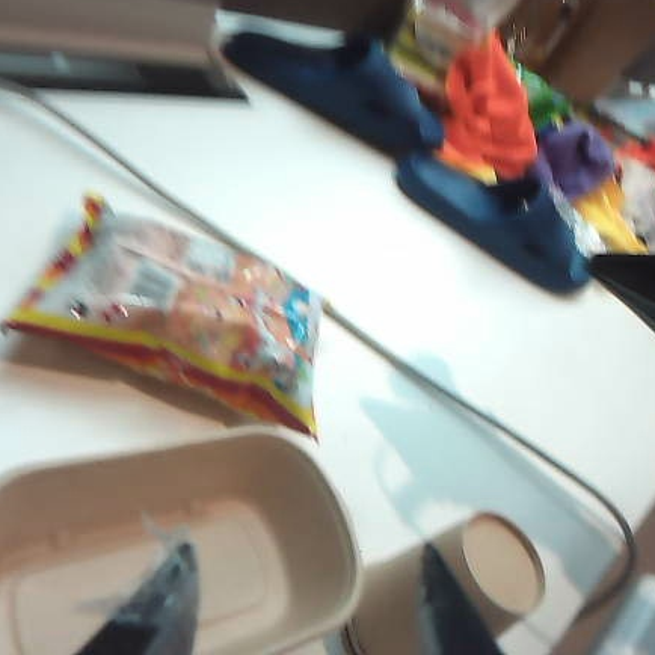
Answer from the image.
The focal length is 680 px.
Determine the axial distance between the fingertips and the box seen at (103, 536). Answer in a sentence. I'd say 17.6 centimetres.
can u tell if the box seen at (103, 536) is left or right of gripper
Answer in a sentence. For the box seen at (103, 536), it's left.
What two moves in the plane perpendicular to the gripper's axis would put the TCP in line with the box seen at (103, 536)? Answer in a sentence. Go 12.6 centimetres left and 19.3 centimetres down.
